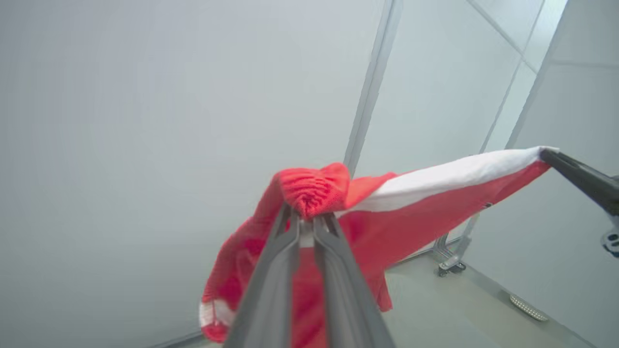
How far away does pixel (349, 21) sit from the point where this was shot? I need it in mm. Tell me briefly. I'd estimate 456mm.
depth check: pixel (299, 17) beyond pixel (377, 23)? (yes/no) No.
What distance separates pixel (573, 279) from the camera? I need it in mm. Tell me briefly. 793mm from the camera.
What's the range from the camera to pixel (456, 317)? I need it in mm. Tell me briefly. That's 608mm.
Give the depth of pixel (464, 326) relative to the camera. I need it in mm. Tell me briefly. That's 589mm.
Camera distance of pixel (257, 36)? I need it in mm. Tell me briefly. The camera is 363mm from pixel (257, 36).
